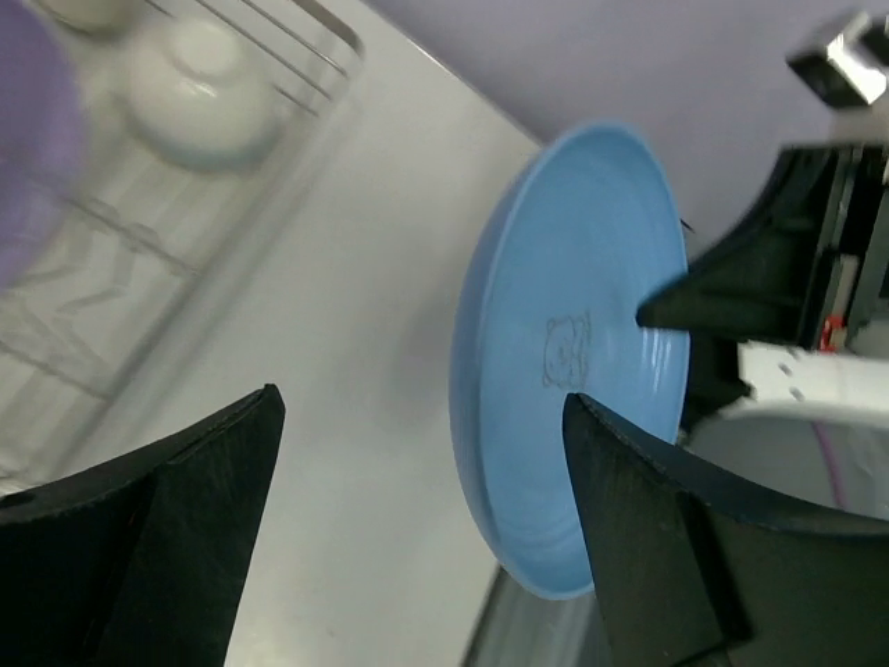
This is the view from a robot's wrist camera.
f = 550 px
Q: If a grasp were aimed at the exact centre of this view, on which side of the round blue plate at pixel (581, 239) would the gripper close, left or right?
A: left
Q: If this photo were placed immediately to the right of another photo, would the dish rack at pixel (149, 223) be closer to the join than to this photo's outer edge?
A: yes
